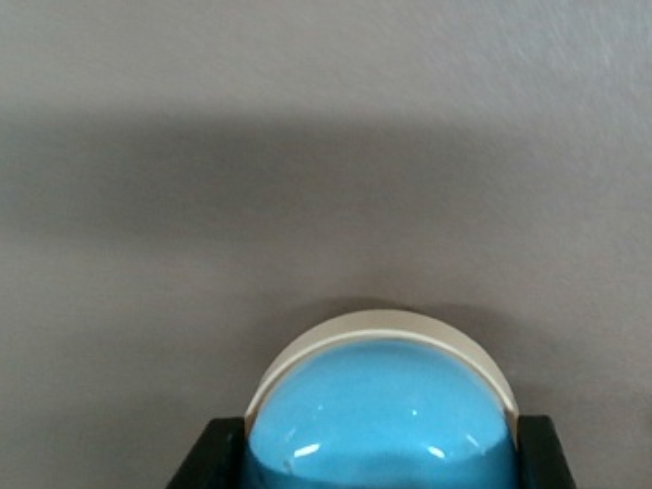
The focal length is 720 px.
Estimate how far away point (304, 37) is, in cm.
17.2
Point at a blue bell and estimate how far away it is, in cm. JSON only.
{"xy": [380, 471], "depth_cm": 12.6}
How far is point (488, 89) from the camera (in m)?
0.17
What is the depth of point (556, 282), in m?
0.18
